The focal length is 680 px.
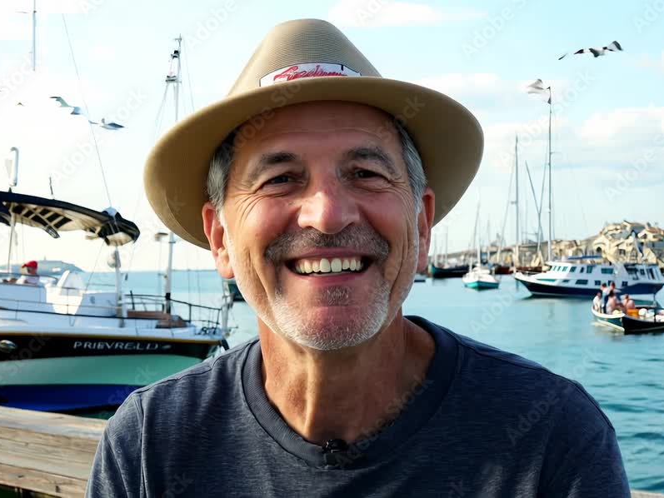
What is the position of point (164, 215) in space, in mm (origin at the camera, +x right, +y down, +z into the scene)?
(-569, -115, 2303)

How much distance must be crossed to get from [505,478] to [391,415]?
0.30 m

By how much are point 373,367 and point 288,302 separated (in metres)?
0.29

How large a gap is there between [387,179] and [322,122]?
22 cm

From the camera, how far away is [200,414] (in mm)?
1775

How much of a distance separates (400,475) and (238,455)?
16.0 inches

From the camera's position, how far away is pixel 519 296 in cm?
6110

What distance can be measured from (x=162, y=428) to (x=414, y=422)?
0.66 meters

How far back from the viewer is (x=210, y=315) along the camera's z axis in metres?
15.1

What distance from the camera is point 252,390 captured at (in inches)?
71.6

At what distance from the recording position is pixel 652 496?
319cm

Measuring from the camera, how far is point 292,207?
5.43ft

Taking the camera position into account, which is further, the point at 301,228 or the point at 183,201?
the point at 183,201

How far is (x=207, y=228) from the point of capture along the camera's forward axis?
2.04 m

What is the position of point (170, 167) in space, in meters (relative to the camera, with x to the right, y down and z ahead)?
(-0.48, -0.24, 2.00)

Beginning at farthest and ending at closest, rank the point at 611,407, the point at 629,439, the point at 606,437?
the point at 611,407 → the point at 629,439 → the point at 606,437

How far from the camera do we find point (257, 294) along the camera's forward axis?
172 cm

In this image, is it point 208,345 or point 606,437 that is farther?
point 208,345

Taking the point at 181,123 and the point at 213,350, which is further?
the point at 213,350

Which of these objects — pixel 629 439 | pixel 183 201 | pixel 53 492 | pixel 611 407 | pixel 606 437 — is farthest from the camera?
pixel 611 407

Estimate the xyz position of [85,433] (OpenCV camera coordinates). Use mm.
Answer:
(-1641, 1227, 4499)

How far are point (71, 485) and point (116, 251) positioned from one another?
9368 mm

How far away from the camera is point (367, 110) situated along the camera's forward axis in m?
1.77
